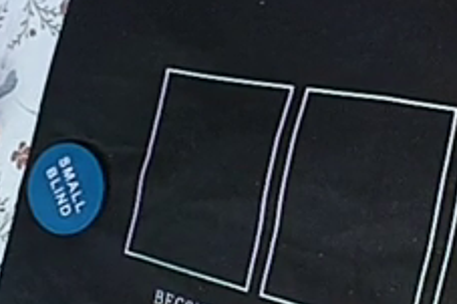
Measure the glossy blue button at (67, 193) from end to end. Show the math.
Physical size ≈ 4.9 cm
Endpoints: (67, 141), (67, 234)
Apparent size = 234 - 141 = 93 px
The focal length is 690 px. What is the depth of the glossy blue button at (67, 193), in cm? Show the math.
Depth = focal length * physical size / apparent size = 690 * 4.9 / 93 = 36.4 cm
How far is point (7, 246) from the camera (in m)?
0.38
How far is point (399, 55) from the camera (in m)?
0.28
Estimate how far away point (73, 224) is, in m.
0.35
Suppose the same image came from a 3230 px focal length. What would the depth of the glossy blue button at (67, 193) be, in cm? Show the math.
Depth = focal length * physical size / apparent size = 3230 * 4.9 / 93 = 170.2 cm
